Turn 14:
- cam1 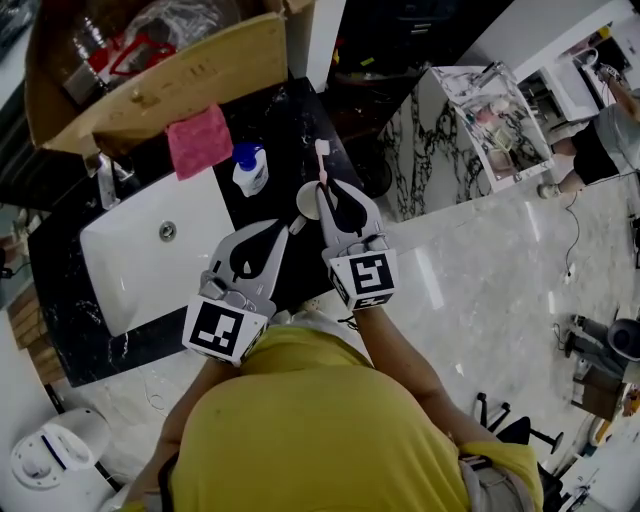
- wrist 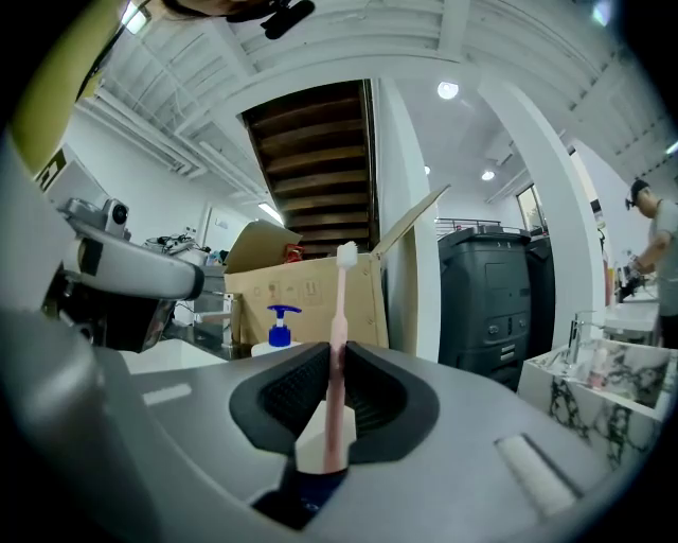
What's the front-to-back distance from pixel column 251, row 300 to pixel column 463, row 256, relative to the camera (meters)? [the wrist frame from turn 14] That's about 0.21 m.
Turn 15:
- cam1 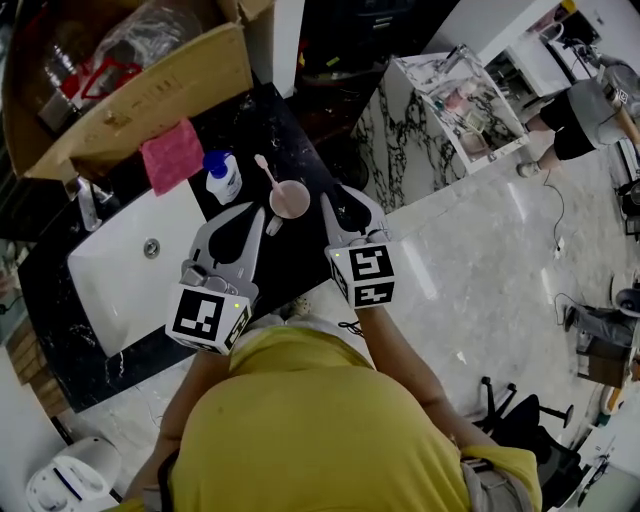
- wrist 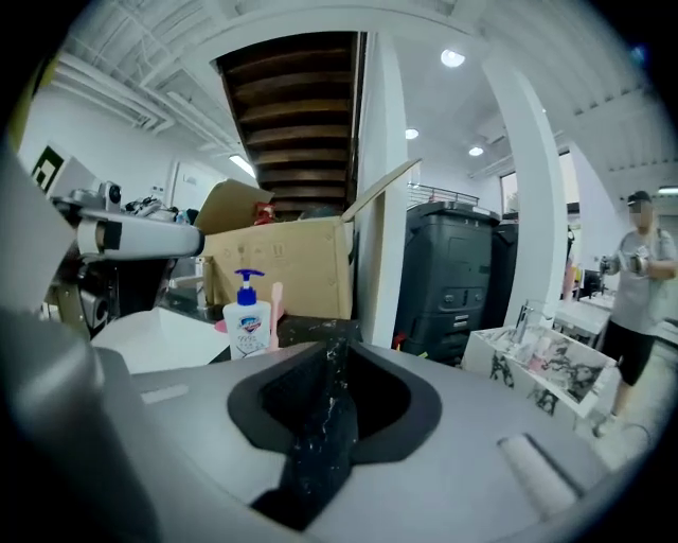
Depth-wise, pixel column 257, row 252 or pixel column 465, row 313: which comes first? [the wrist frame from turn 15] pixel column 257, row 252
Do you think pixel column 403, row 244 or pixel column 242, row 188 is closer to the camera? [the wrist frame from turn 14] Pixel column 403, row 244 is nearer the lens.
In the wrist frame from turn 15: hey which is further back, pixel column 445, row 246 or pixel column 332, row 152 Pixel column 332, row 152 is the more distant one.
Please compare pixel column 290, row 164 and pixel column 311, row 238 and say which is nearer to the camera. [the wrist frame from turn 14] Pixel column 290, row 164 is in front.
